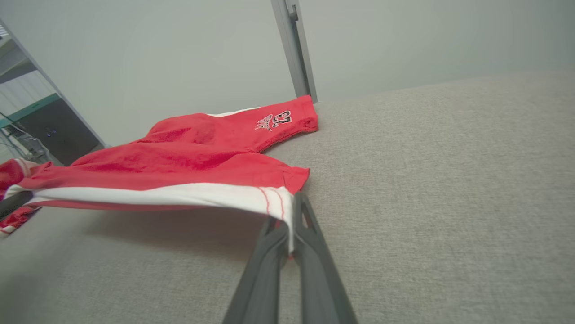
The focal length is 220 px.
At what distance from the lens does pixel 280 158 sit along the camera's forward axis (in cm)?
26.8

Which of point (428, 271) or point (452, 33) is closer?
point (428, 271)

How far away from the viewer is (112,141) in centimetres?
103.8

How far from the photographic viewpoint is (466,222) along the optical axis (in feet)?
0.502

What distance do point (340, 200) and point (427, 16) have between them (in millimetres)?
596

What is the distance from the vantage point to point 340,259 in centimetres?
15.7

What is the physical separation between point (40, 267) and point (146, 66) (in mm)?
741

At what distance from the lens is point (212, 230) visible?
210 millimetres

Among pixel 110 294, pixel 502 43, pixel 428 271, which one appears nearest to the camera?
pixel 428 271

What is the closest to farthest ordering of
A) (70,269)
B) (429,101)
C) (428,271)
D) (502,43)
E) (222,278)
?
1. (428,271)
2. (222,278)
3. (70,269)
4. (429,101)
5. (502,43)

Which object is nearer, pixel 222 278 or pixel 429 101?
pixel 222 278

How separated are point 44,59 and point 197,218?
1.149 meters

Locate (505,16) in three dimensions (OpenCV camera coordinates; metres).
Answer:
(0.504, -0.374, 0.477)

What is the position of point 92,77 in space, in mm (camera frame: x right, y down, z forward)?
(-750, -391, 828)

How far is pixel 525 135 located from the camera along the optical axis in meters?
0.201

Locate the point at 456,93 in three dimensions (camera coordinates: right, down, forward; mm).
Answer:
(233, -117, 298)

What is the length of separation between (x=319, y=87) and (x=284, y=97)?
0.122 meters

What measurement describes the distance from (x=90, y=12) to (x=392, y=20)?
907 millimetres

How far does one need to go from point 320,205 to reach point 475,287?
11.5cm

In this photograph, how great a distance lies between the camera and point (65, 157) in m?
1.612

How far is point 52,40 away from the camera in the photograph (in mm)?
751

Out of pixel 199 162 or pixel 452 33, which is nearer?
pixel 199 162

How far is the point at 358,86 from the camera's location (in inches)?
25.98
